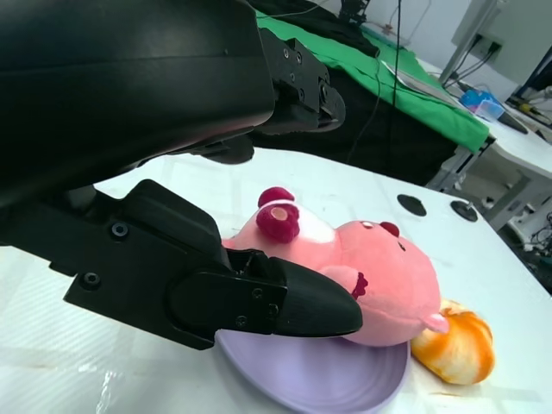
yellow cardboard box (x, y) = not visible
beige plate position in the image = not in frame
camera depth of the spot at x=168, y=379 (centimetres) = 24.2
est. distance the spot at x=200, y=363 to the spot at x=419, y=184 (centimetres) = 89.3
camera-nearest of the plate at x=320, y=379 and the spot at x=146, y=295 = spot at x=146, y=295
